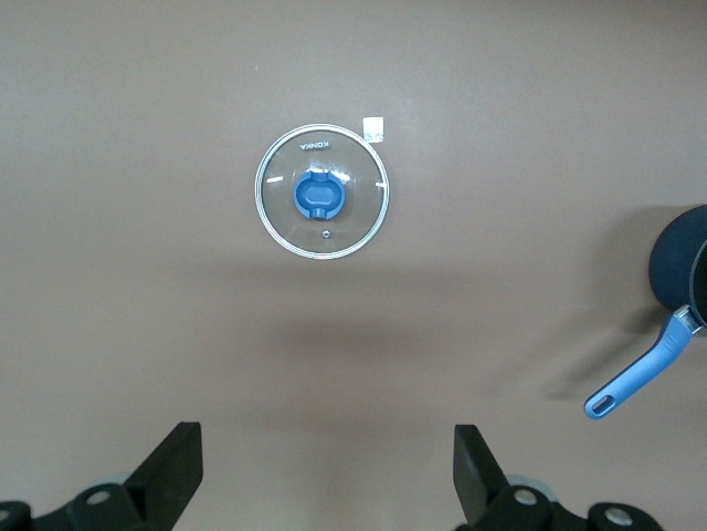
Is the point at (292, 393) farther from the camera than the point at (123, 500), or is it the other way around? Tell me briefly. The point at (292, 393), it's more distant.
Which sits closer to the camera, the point at (103, 501) or the point at (376, 347), in this frame? Tell me briefly. The nearer one is the point at (103, 501).
Depth of the point at (243, 472) from the viewer? [mm] Tell me briefly. Looks like 635 millimetres.
distance the point at (103, 501) and the point at (123, 500)
[mm] Tell me briefly. Straight line: 4 millimetres.
Along the viewing direction, how far away is the point at (643, 399)? [mm] Tell me briefly. The camera is 609 millimetres from the point at (643, 399).
